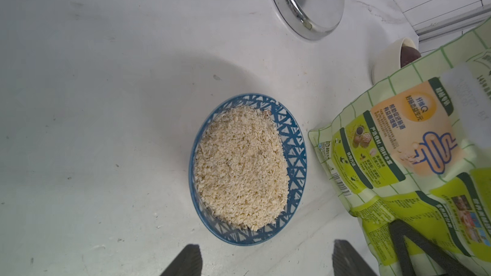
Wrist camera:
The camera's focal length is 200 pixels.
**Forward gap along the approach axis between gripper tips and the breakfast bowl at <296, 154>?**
11.5cm

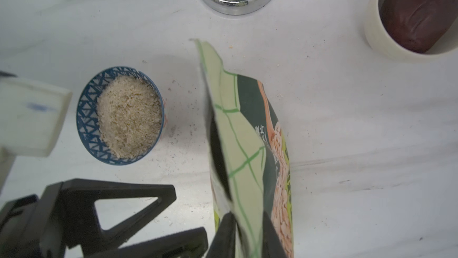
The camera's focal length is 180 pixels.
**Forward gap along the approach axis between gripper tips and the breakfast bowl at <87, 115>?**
14.5cm

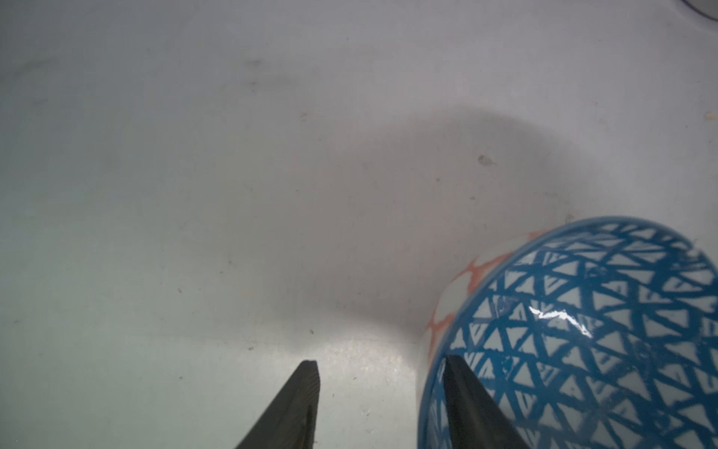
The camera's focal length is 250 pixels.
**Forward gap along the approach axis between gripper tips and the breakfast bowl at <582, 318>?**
2.8cm

